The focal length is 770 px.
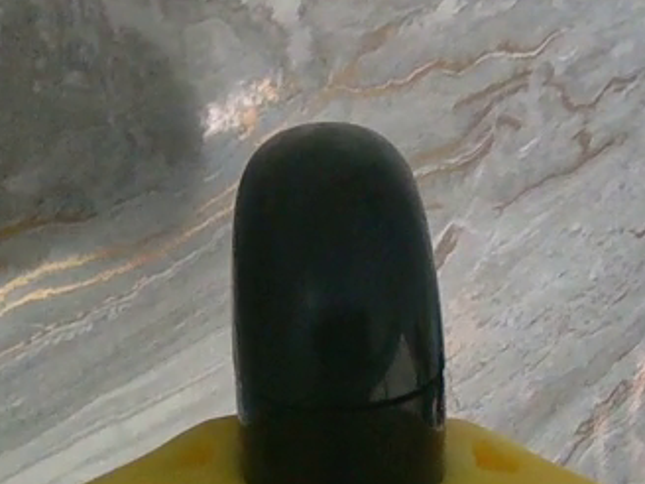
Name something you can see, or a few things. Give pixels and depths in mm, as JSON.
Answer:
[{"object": "black disc", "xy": [339, 341], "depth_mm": 67}]

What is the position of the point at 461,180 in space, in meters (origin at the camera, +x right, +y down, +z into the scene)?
(0.028, -0.013, 0.158)

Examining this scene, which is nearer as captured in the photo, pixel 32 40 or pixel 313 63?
pixel 32 40

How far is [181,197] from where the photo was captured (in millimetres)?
118

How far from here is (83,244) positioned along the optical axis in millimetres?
111

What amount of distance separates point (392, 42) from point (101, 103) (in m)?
0.052

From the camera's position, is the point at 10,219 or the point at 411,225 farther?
the point at 10,219

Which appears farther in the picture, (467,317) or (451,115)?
(467,317)

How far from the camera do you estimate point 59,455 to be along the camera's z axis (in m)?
0.125

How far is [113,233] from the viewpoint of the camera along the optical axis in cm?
11.3

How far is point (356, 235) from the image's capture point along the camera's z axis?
7.0 centimetres

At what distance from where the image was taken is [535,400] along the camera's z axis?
0.220 m

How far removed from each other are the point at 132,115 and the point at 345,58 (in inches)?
1.49

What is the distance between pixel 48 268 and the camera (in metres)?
0.109

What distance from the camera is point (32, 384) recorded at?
0.380 feet

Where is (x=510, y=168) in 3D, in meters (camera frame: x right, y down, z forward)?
(0.041, -0.016, 0.167)

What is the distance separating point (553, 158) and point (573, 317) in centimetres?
5.7

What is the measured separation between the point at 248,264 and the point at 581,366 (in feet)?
0.593
